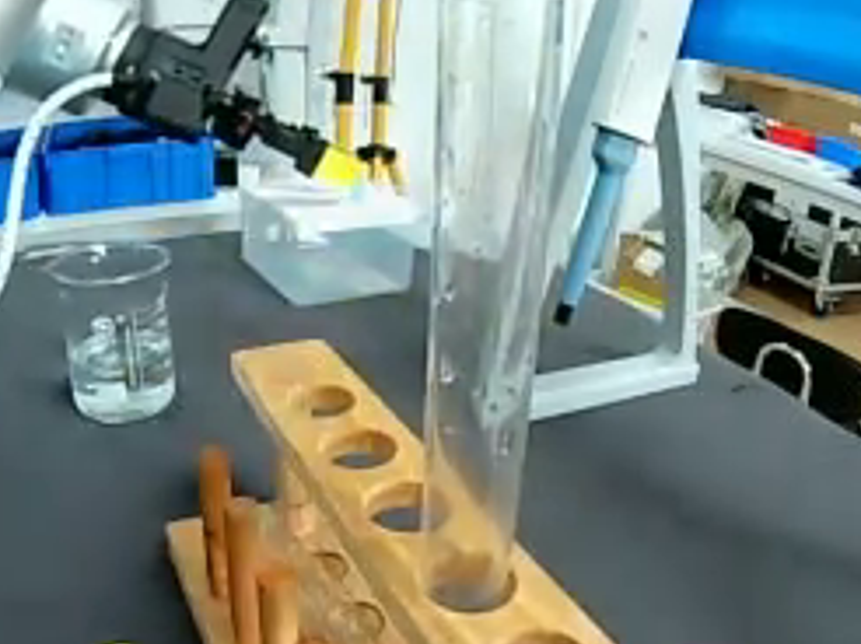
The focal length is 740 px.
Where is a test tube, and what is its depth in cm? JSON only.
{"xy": [502, 29], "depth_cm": 10.3}
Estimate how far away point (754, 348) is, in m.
1.116
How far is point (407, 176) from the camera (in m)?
2.568
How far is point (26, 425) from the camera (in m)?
0.366
